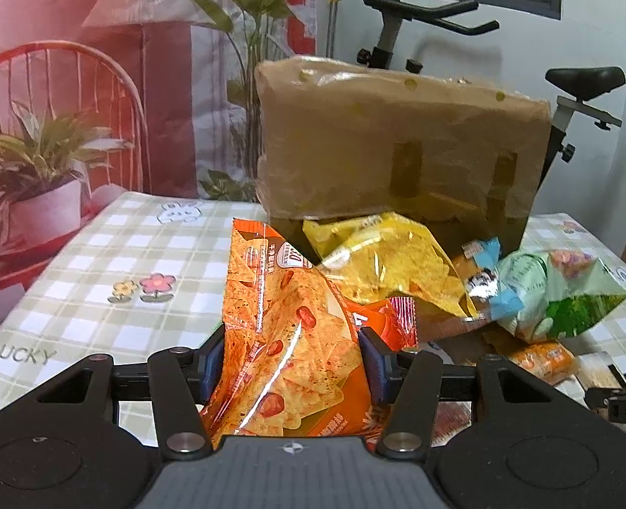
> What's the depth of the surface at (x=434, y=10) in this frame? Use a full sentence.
The surface at (x=434, y=10) lies at roughly 0.683 metres from the camera.
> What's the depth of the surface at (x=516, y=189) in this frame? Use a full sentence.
The surface at (x=516, y=189) lies at roughly 0.344 metres from the camera.
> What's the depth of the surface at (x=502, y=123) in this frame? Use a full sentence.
The surface at (x=502, y=123) lies at roughly 0.301 metres from the camera.
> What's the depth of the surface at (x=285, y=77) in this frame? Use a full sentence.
The surface at (x=285, y=77) lies at roughly 0.274 metres from the camera.
